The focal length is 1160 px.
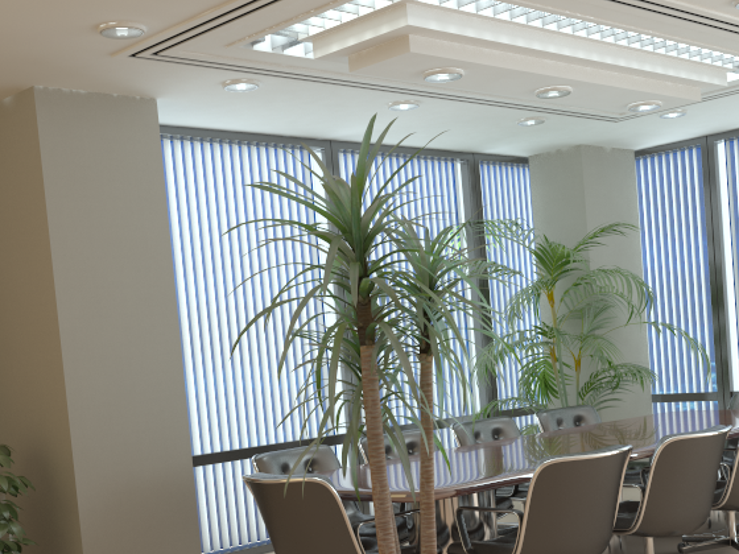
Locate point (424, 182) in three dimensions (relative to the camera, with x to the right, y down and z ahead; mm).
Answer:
(468, -784, 9997)

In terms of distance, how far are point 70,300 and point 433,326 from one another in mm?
3896

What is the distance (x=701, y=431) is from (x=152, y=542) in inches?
132

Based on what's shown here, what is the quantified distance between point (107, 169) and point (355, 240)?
4179mm

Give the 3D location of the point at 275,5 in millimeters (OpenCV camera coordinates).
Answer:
(-429, -1242, 5650)

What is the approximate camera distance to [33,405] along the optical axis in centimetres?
708

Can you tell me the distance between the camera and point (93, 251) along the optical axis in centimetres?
700

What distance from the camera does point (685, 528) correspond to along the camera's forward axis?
5793 millimetres

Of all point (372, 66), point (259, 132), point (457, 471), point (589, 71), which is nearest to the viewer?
point (457, 471)

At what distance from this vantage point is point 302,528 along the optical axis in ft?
17.5

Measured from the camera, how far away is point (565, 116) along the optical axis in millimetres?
8862

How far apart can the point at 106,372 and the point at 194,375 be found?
1392mm

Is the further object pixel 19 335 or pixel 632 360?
pixel 632 360

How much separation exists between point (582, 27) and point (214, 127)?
295cm

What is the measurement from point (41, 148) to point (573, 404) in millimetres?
5370

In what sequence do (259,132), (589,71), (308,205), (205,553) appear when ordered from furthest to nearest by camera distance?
(259,132) → (205,553) → (589,71) → (308,205)

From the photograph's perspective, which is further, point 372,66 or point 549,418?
point 549,418

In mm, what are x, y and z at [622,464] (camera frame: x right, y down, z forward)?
(1189, 880, 5362)

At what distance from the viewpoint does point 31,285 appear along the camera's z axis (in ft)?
23.1

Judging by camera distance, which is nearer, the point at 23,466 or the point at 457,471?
the point at 457,471

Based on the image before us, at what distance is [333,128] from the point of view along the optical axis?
875cm

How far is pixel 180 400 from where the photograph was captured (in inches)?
286

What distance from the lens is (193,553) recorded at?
283 inches
